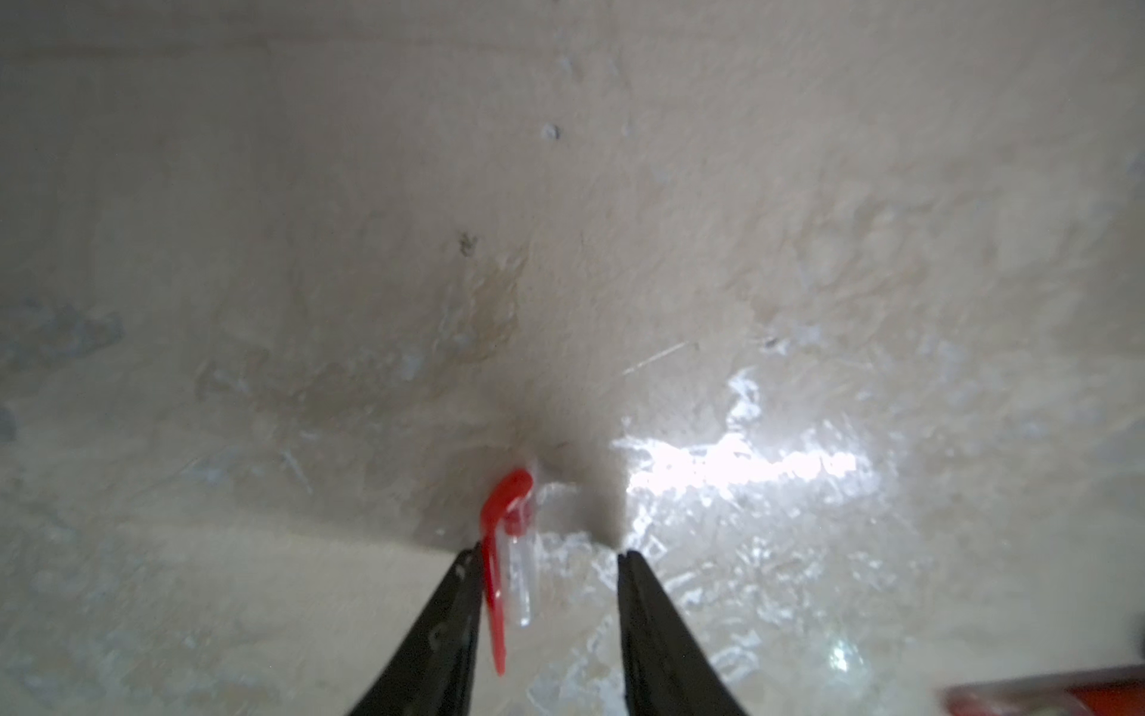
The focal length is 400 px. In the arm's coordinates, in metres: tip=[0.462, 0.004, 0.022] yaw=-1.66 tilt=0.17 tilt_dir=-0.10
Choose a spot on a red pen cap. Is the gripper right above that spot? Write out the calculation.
Red pen cap: at (505, 526)
Where the gripper would land: (546, 551)
Error right in the picture ~ -0.010 m
Error up in the picture ~ 0.009 m
Picture right, in the arm's axes = (cos(yaw), sin(yaw)) = (cos(-1.66), sin(-1.66)) = (-0.089, -0.996)
Picture up, in the arm's axes = (-sin(yaw), cos(yaw)) = (0.996, -0.089)
Move = error right * picture right + error up * picture up = -0.010 * (-0.089, -0.996) + 0.009 * (0.996, -0.089) = (0.010, 0.009) m
New position = tip + move = (0.462, 0.004) + (0.010, 0.009) = (0.472, 0.013) m
Distance to move = sqrt(0.010**2 + 0.009**2) = 0.013 m
Lined up (within 0.02 m)? 0.013 < 0.02, so yes
